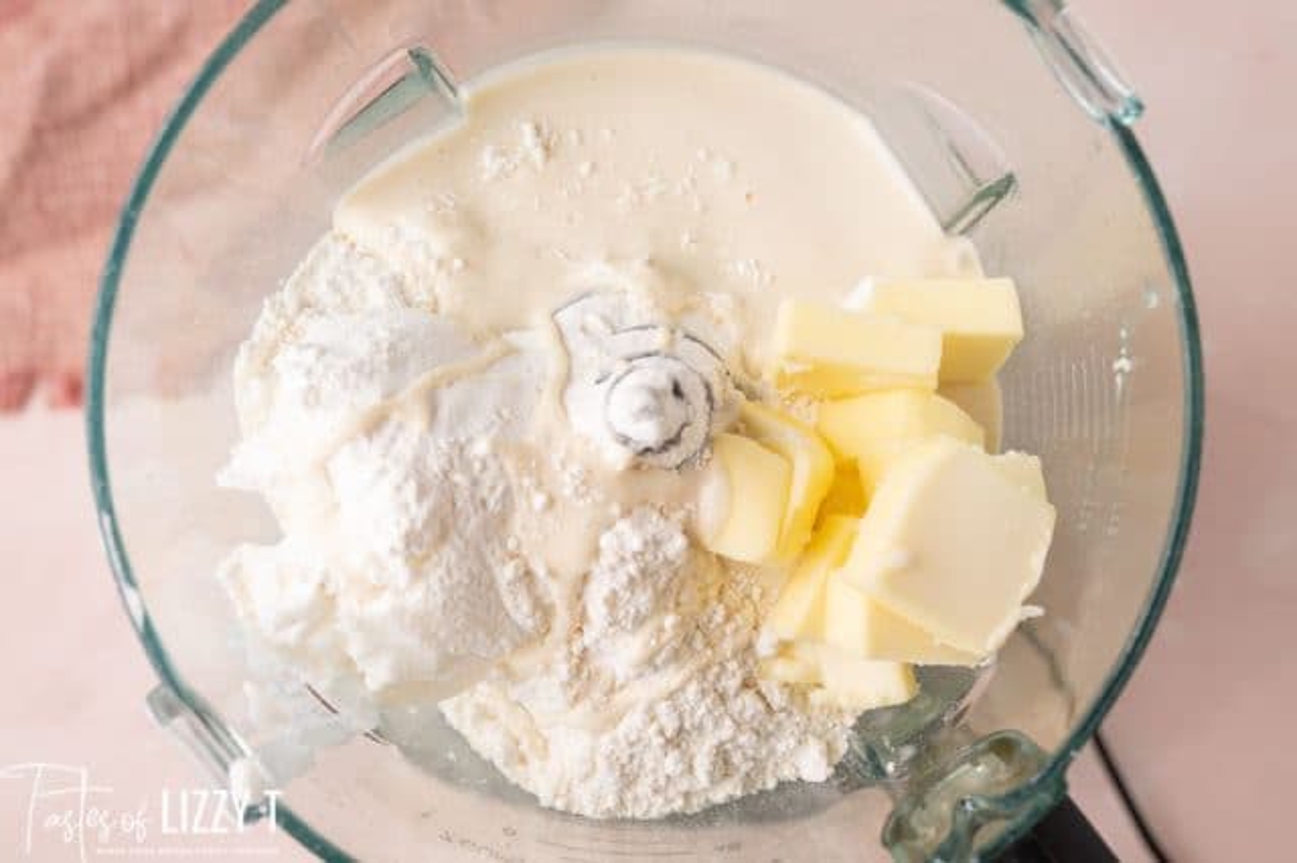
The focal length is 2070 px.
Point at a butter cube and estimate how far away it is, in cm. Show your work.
Pixel: (951, 545)
Endpoints: (910, 448), (996, 649)
Size in pixels = sqrt((996 - 910)^2 + (649 - 448)^2) = 219 px
Physical size: about 4.3 cm
Distance from the camera = focal length * physical size / size in pixels = 2070 * 4.3 / 219 = 40.6 cm
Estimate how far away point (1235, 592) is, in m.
0.47
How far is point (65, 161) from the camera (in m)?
0.52
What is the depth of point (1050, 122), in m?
0.44
